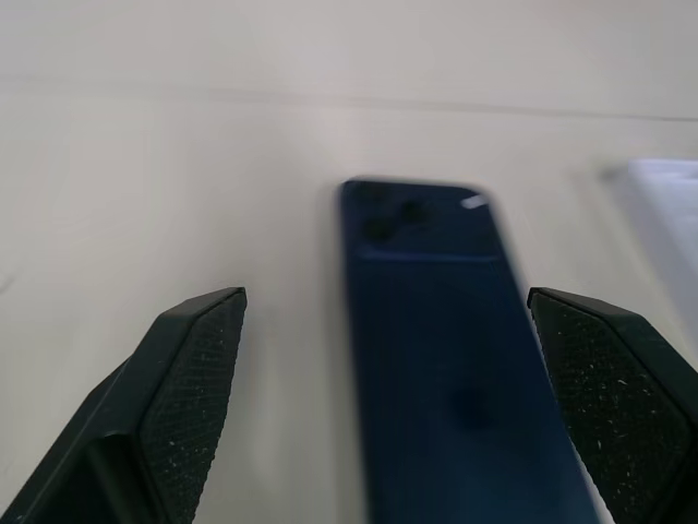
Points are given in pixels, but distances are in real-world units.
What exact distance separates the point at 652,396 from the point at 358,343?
9.8cm

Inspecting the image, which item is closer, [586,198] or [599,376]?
[599,376]

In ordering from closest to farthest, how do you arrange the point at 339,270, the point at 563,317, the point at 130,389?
the point at 130,389
the point at 563,317
the point at 339,270

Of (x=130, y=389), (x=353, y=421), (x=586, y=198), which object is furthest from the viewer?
(x=586, y=198)

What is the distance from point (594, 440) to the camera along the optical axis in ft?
0.244

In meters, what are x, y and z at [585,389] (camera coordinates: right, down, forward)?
(0.043, 0.023, 0.078)

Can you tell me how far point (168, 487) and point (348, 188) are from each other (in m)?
0.144

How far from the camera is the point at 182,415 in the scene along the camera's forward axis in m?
0.066

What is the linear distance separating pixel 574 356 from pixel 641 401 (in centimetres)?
1.9

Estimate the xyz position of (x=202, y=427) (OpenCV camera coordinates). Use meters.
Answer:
(-0.025, 0.028, 0.073)

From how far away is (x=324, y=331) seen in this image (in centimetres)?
15.8

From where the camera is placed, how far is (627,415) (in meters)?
0.066

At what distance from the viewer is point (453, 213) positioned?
0.191m

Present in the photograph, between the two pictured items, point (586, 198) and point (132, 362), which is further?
point (586, 198)

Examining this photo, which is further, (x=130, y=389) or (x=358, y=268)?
(x=358, y=268)

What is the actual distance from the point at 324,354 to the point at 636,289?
0.523ft

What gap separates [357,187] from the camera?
0.616ft

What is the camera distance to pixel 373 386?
13.9 cm

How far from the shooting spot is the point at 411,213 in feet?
0.608

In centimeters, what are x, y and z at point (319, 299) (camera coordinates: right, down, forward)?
(-1.2, 1.4, 16.7)

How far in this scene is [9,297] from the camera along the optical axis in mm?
140

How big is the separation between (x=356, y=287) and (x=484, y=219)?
0.236ft
